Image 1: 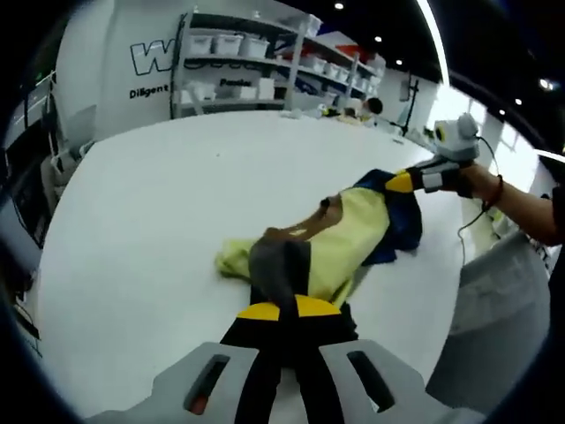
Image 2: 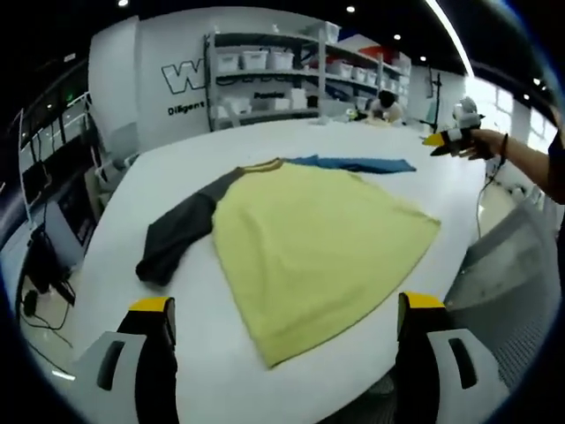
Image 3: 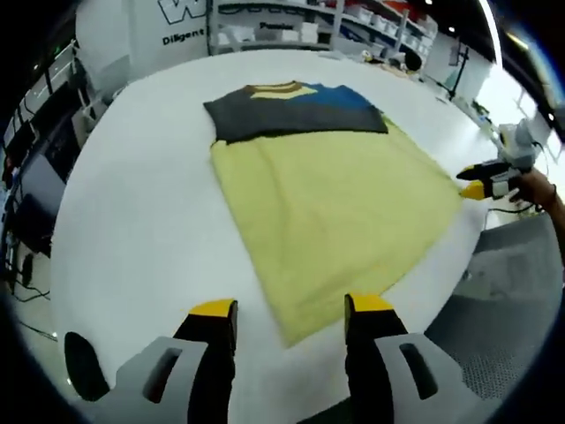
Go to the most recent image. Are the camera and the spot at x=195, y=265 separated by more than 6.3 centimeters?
Yes

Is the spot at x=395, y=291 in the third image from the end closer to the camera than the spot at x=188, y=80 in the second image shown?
Yes

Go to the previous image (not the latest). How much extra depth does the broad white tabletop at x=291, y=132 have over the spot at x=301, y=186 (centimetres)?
44.2 centimeters

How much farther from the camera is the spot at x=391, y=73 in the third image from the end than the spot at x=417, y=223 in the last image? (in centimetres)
371.6 centimeters

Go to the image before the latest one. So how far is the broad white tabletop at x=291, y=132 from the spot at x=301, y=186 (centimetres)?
54.7 centimeters

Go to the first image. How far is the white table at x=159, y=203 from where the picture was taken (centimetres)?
26.9 centimeters

